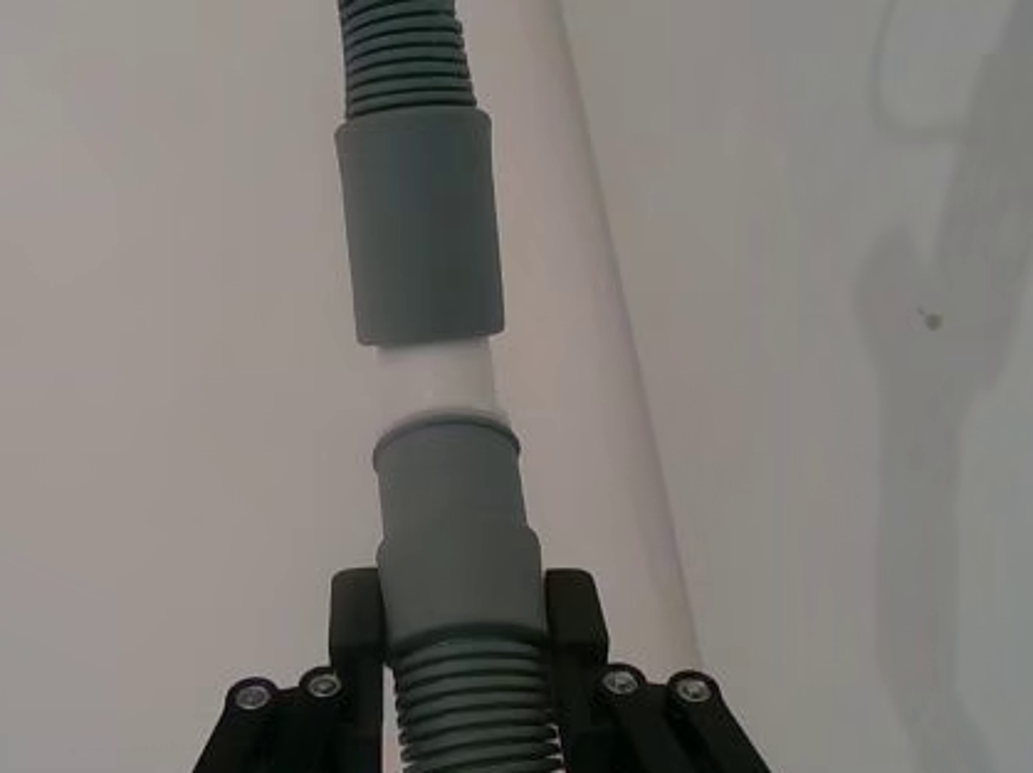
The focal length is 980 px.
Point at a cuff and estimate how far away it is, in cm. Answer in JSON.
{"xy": [421, 230], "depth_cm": 16.6}
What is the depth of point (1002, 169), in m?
0.237
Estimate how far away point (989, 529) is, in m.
0.237
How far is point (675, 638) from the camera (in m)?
0.356
